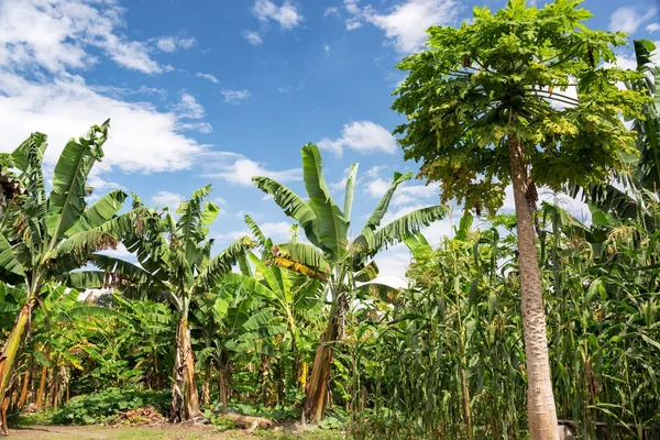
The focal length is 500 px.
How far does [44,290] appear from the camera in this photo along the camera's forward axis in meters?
14.8

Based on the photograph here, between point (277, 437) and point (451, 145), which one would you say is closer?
point (451, 145)

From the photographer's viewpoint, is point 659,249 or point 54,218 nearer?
point 659,249

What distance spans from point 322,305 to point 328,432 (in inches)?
153

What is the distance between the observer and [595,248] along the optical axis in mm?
10047

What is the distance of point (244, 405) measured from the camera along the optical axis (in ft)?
45.0

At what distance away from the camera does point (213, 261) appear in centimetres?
1301

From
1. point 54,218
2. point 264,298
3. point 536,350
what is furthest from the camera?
point 264,298

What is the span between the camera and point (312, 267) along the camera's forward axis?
12.2 meters

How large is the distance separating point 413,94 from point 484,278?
77.9 inches

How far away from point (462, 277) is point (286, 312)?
30.4ft

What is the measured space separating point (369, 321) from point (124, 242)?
8.26 meters

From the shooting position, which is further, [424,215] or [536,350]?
[424,215]

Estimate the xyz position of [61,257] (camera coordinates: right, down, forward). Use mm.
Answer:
(-5943, 839, 11055)

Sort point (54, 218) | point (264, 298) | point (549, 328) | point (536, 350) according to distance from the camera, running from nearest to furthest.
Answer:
point (536, 350)
point (549, 328)
point (54, 218)
point (264, 298)

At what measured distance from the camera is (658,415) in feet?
12.8

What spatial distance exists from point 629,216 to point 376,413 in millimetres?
8792

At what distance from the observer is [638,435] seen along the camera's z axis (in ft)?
12.4

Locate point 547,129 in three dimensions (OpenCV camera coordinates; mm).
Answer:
(1939, -810, 4465)

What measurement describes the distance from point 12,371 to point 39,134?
16.9 ft

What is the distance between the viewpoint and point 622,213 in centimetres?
1115

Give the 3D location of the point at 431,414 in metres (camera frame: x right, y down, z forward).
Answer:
(0.97, 1.85, 4.77)

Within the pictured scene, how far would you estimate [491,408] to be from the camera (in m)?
4.59
